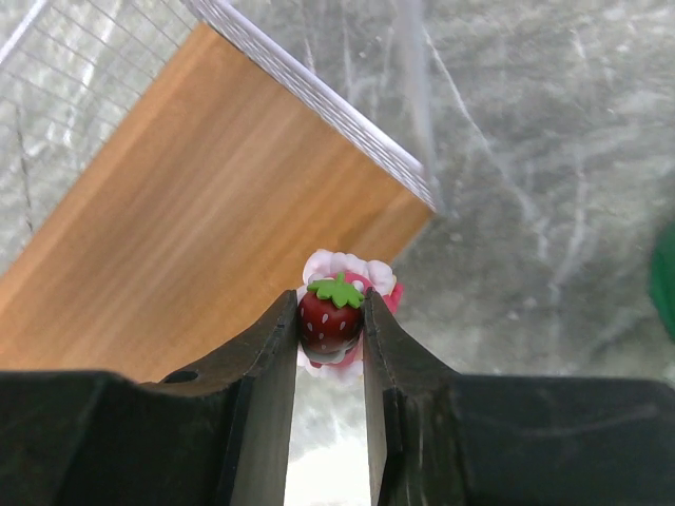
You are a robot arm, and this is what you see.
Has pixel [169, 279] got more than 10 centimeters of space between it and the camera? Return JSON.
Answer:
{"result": true}
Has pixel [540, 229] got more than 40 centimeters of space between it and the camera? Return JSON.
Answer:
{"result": false}
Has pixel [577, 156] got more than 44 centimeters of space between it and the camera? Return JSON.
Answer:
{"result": false}
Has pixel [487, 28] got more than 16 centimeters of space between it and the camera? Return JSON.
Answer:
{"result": true}
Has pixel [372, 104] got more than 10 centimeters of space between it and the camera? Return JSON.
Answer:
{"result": true}
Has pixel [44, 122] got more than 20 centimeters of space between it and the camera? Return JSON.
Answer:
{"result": true}
